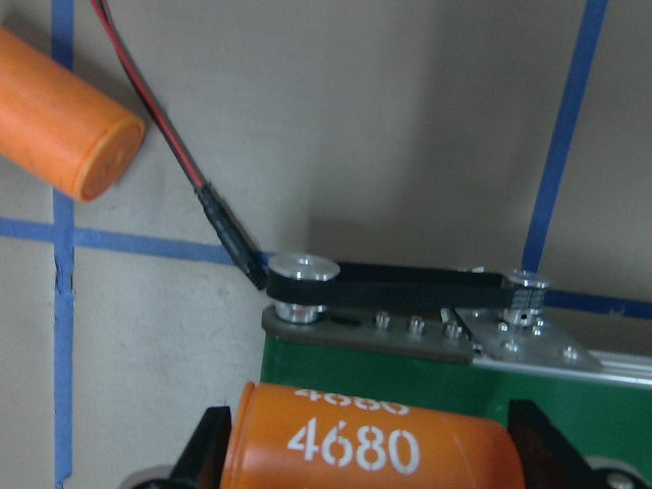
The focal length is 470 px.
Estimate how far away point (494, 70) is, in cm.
22.1
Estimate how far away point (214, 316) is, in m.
0.251
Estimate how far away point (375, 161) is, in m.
0.231
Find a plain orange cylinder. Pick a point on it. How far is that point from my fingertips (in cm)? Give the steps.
Where the fingertips would meet: at (365, 415), depth ≈ 16.0 cm
Plain orange cylinder: at (64, 131), depth ≈ 18.7 cm
Forward = object depth - fingertip depth = 18.7 - 16.0 = 2.7 cm
Right of the fingertips ≈ -11.7 cm
Down from the fingertips ≈ -10.3 cm
Total distance = √(forward² + right² + down²) = √(2.7² + (-11.7)² + (-10.3)²) = 15.8 cm
